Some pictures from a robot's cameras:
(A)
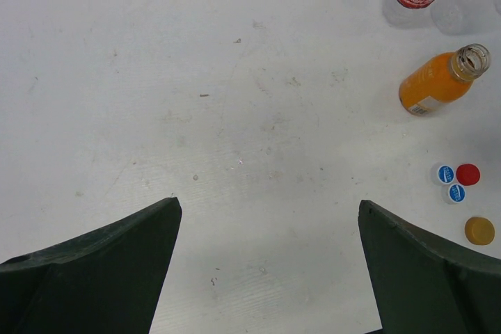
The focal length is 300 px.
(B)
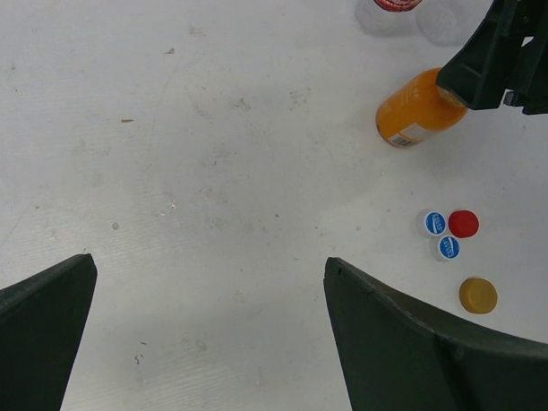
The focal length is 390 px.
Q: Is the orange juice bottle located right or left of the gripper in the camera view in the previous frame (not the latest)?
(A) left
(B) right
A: (B) right
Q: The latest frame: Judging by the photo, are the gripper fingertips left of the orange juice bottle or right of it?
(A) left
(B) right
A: (A) left
